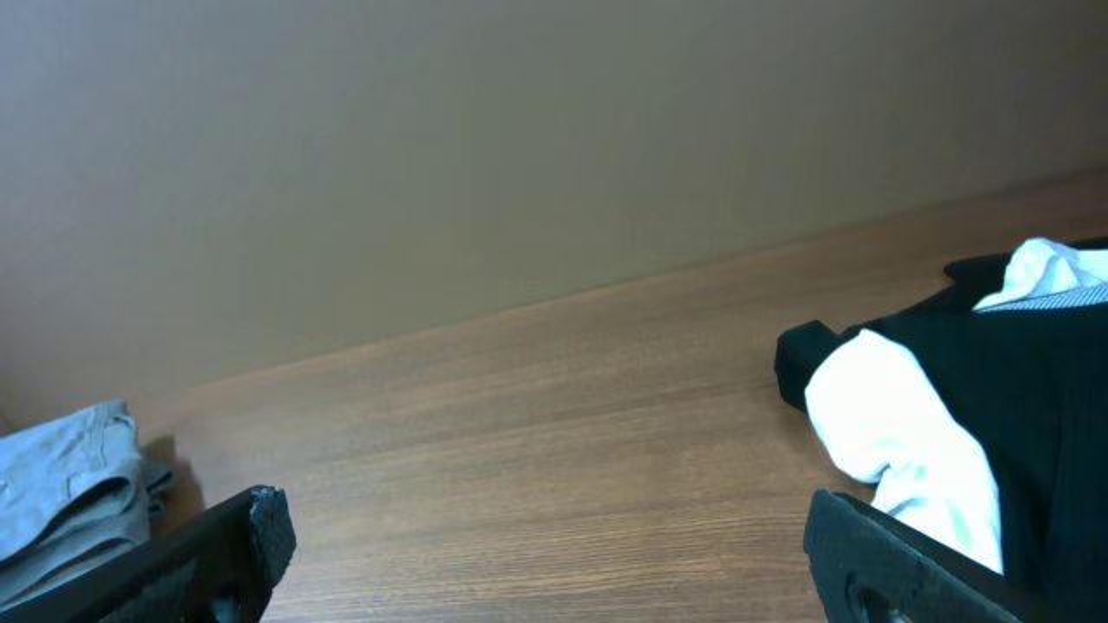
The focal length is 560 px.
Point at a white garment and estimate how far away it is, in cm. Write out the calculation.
Pixel: (897, 443)
Opposite edges: (876, 492), (962, 428)
Apparent size = sqrt((962 - 876)^2 + (492 - 428)^2) = 107 px
True size: about 5.0 cm
Depth = focal length * true size / apparent size = 560 * 5.0 / 107 = 26.2 cm
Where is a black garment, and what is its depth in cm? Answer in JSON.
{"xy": [1013, 364], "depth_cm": 31.0}
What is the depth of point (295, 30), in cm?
52.9
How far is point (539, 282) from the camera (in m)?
0.640
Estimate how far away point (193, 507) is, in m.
0.495
